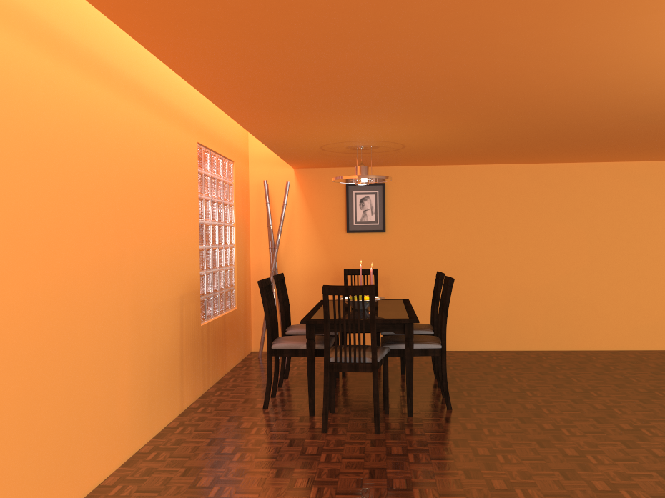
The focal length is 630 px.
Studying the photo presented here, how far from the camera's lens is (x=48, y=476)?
2.33 meters

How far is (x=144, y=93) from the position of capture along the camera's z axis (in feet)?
11.0

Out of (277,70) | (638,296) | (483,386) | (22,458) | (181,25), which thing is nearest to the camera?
(181,25)

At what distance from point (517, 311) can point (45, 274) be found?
4.44m

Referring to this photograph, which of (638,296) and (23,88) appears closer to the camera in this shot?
(23,88)

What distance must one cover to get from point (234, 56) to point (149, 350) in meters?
1.73

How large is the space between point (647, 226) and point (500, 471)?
3776 mm

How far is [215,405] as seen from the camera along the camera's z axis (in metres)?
4.03

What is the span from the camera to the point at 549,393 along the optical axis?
13.8ft

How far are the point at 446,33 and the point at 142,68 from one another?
1.86 metres

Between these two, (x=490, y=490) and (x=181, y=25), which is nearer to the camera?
(x=181, y=25)

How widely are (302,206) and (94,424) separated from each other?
138 inches

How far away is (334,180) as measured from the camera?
4536 millimetres

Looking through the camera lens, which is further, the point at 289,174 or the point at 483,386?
the point at 289,174

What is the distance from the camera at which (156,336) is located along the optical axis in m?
3.47

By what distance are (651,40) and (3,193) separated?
7.33 feet

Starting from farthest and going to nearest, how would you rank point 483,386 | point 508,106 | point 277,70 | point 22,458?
point 483,386
point 508,106
point 277,70
point 22,458

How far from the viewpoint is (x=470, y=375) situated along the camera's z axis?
4.79m

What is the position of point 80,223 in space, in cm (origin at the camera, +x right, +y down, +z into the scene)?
(-103, -10, 261)

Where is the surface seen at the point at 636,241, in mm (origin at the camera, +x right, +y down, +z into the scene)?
(2752, -65, 5707)

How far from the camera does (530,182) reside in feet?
18.9

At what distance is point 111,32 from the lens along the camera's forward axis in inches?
116

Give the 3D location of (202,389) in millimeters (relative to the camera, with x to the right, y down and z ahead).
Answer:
(-886, 957, 4335)
